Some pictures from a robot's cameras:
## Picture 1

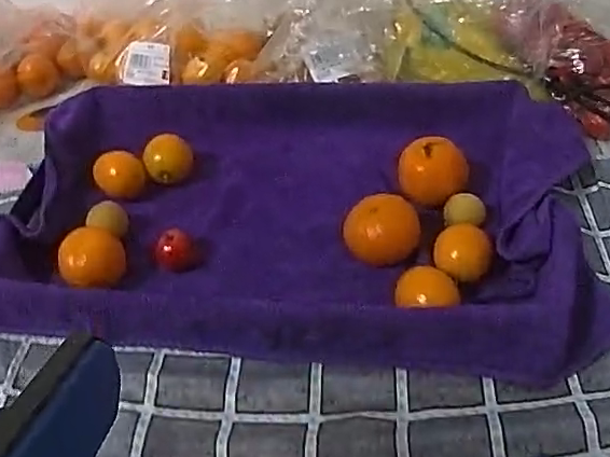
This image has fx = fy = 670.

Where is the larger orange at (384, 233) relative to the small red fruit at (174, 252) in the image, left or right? right
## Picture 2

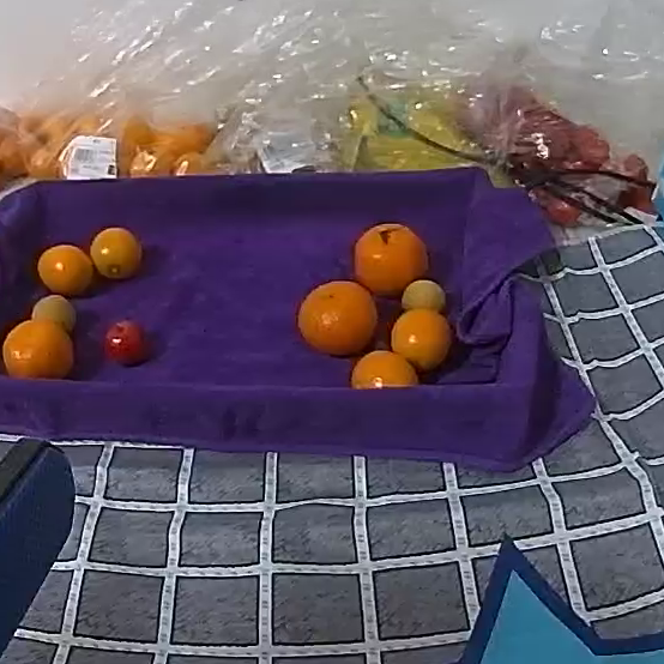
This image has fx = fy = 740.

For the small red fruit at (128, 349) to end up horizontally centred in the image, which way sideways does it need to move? right
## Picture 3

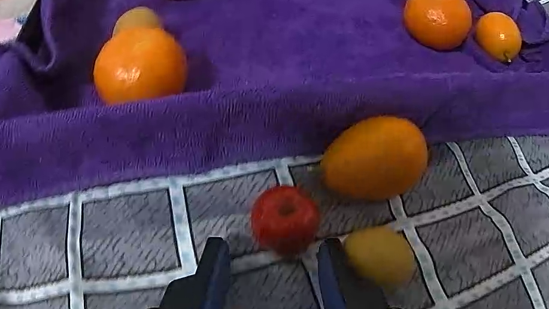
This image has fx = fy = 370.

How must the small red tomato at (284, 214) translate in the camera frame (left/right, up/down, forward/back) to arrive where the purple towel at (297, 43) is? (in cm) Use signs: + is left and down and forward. [-0.9, -7.9, 7.4]
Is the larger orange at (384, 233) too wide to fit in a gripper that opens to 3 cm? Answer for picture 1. Yes.
